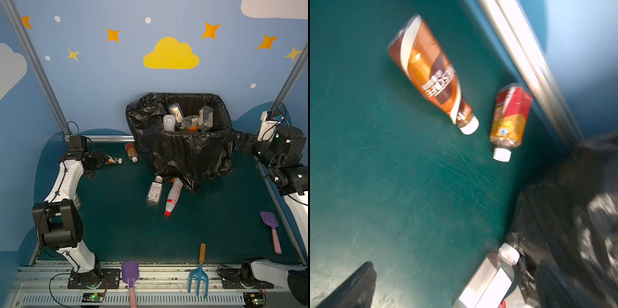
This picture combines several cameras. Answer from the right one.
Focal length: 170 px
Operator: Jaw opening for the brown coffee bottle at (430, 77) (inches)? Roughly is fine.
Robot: I'd say 2 inches.
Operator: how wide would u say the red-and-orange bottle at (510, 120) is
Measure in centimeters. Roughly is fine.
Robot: Roughly 6 centimeters.
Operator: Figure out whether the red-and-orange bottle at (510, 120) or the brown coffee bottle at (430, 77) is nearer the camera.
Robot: The closer one is the brown coffee bottle.
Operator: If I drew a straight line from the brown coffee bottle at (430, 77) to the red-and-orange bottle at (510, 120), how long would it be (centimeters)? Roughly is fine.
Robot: About 16 centimeters apart.
